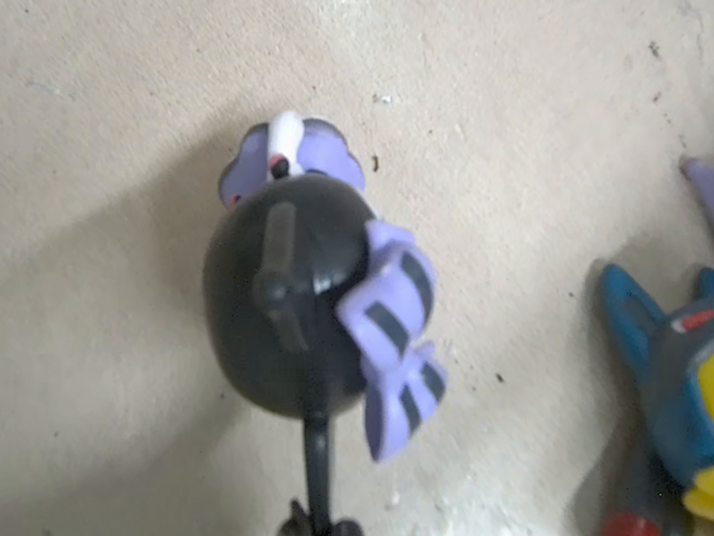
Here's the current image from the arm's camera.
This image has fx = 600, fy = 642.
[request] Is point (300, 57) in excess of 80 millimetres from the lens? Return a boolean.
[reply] true
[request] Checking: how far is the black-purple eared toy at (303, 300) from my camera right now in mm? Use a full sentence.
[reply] The picture puts the black-purple eared toy at (303, 300) at a depth of 87 millimetres.
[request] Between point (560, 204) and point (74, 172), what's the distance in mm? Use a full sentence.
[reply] The distance separating point (560, 204) and point (74, 172) is roughly 114 millimetres.
